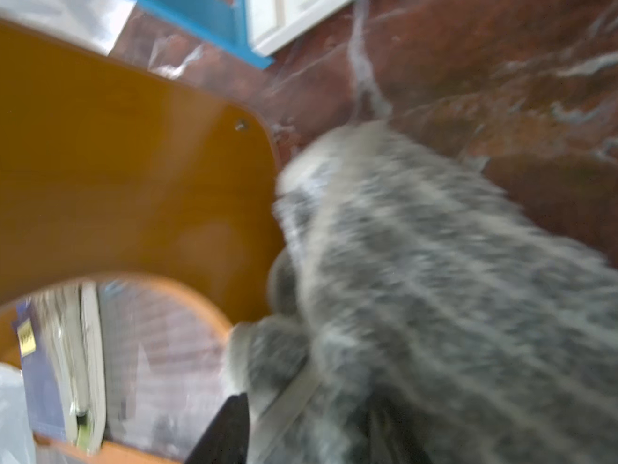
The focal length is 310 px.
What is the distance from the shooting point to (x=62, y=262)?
0.287ft

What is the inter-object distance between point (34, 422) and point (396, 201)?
0.502m

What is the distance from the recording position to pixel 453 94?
112 mm

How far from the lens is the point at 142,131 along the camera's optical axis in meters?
0.115

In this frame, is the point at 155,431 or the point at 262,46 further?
the point at 155,431

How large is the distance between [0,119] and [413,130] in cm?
12.9

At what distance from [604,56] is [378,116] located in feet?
0.223

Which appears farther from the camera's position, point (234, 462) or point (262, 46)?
point (262, 46)

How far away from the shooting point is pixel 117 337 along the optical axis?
1.047 ft

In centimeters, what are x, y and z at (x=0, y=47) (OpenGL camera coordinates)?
(-8.7, 4.9, -8.8)

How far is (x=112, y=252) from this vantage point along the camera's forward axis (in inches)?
3.83

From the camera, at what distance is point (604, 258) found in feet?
0.282

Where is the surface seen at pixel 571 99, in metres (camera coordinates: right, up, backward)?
(0.075, 0.036, -0.091)

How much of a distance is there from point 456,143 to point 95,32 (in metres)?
0.421

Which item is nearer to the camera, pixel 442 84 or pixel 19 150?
pixel 19 150

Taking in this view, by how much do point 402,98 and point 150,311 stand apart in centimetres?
25.2

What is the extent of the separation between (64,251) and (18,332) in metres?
0.452

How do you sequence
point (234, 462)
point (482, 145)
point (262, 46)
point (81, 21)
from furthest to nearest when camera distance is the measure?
1. point (81, 21)
2. point (262, 46)
3. point (482, 145)
4. point (234, 462)

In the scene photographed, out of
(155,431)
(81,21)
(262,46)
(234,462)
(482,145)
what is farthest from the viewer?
(81,21)

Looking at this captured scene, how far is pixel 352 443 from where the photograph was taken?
0.285ft

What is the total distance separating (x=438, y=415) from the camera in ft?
0.278

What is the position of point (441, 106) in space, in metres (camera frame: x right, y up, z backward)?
(0.048, 0.043, -0.114)

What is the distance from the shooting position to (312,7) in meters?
0.134
